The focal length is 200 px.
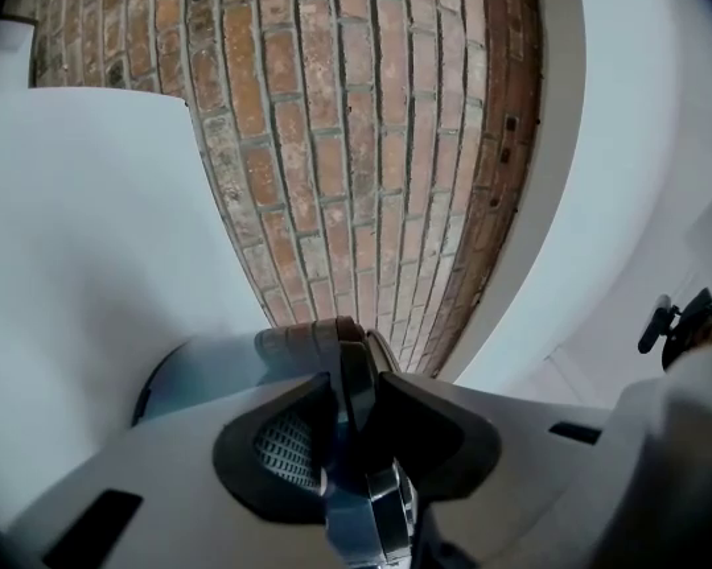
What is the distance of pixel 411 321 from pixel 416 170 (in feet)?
1.553

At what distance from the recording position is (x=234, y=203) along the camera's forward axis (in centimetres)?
30.9

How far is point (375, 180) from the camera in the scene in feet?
1.122

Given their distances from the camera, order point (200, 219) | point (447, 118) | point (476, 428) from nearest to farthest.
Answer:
point (476, 428) → point (200, 219) → point (447, 118)

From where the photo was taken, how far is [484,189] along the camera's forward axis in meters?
0.394

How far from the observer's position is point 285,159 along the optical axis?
0.285 m

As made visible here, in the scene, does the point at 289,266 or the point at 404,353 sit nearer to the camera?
the point at 289,266

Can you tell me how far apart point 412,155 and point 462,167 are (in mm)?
124

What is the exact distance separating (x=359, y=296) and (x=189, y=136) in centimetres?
48.9

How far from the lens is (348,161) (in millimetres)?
311

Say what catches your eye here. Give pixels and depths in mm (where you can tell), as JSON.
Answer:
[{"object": "brick wall", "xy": [373, 137], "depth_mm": 292}, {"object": "thin dark handle", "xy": [356, 375]}]

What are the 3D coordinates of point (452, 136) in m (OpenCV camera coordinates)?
(0.188, -0.284, 0.309)

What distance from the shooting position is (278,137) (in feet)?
0.856

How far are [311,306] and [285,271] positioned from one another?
129 millimetres

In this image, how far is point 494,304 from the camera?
1.824ft

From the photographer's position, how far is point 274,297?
466 mm

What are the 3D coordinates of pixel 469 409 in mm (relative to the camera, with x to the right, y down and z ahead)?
(38, 42, 56)

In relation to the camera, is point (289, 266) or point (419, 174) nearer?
point (419, 174)
